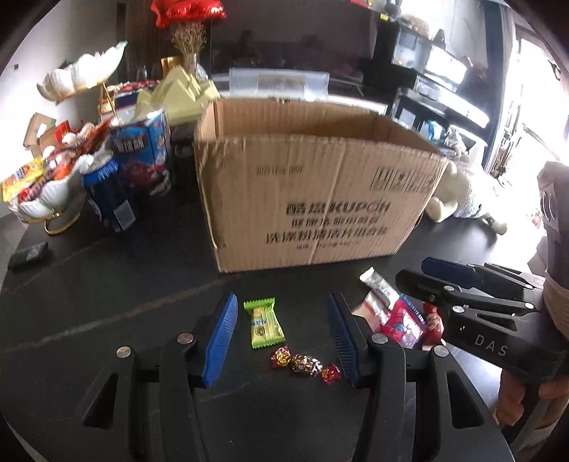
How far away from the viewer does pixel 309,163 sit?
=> approximately 14.5 cm
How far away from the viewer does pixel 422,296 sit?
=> approximately 12.4 cm
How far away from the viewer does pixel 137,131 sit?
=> approximately 21.8 cm
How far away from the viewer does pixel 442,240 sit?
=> approximately 31.0 cm
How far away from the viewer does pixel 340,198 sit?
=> approximately 17.6 cm
